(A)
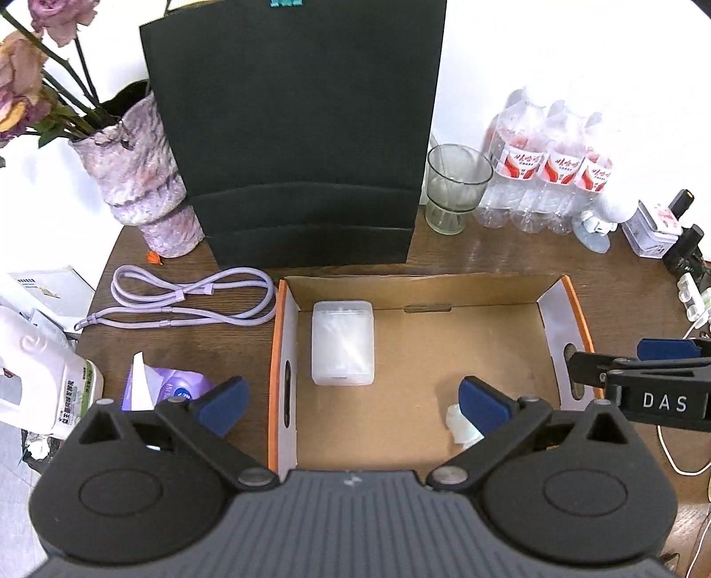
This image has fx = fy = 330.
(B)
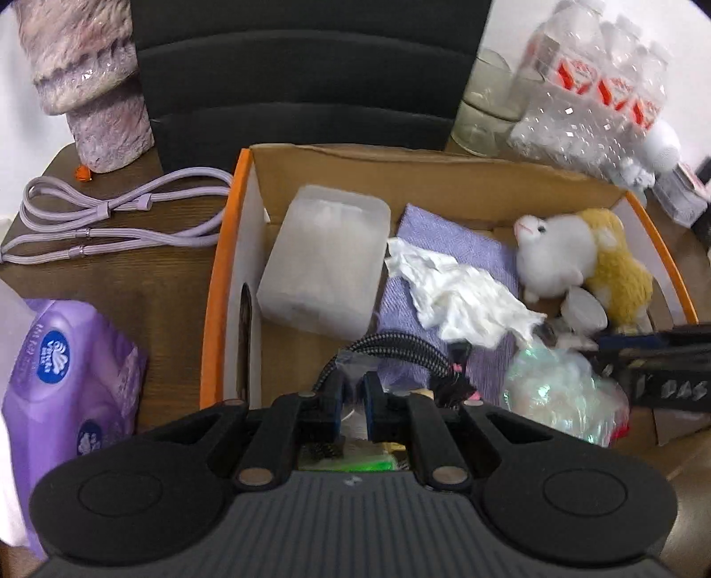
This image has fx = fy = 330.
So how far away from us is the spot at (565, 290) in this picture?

It's 8.2 in away.

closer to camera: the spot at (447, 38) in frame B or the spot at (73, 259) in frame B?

Going with the spot at (447, 38) in frame B.

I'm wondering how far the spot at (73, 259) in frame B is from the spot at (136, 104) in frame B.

Just about 6.3 in.

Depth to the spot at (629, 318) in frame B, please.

7.5 in.

